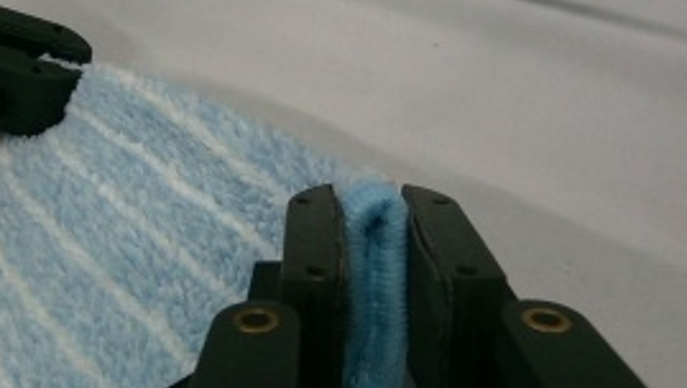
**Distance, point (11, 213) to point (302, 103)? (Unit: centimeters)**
about 7.7 cm

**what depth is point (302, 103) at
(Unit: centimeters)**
about 14.8 cm

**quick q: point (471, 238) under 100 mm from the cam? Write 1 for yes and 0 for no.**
1

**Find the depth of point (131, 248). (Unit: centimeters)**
about 11.1 cm

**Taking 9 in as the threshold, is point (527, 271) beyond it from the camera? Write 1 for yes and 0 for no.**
0

